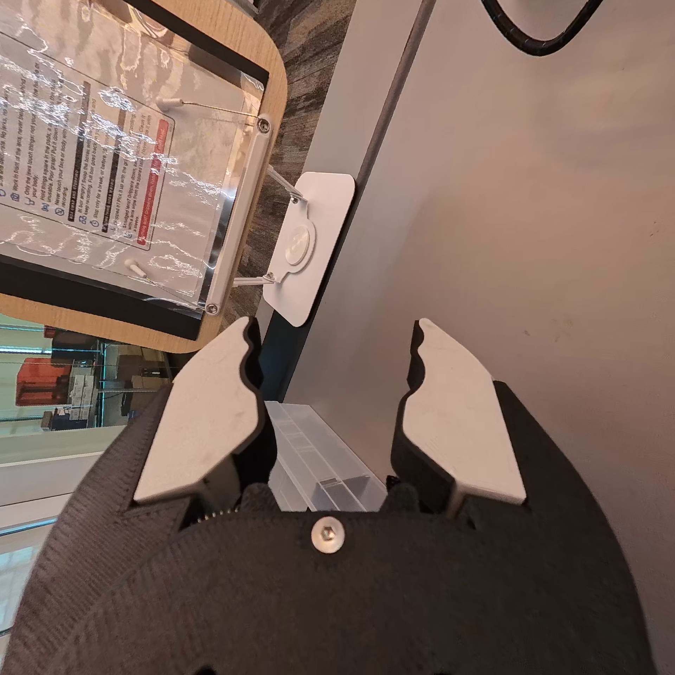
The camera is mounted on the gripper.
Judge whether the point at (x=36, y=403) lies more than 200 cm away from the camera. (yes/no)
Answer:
yes
